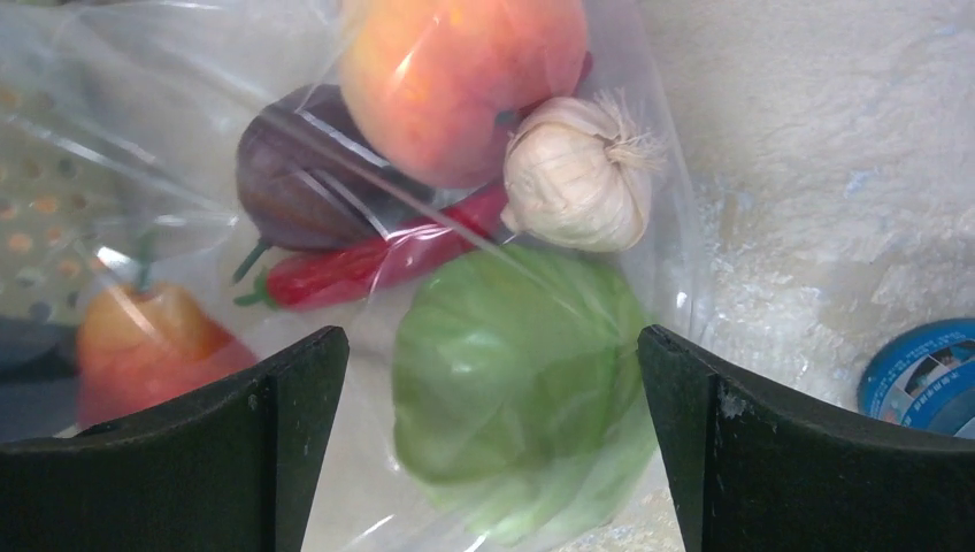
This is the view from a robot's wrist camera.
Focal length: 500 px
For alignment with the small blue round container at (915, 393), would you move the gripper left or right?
right
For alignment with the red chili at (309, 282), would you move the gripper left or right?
left
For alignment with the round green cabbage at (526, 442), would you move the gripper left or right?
right
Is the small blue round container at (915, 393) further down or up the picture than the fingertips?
down
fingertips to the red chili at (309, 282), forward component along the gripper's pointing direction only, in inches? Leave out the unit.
2.2
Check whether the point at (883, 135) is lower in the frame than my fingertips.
no
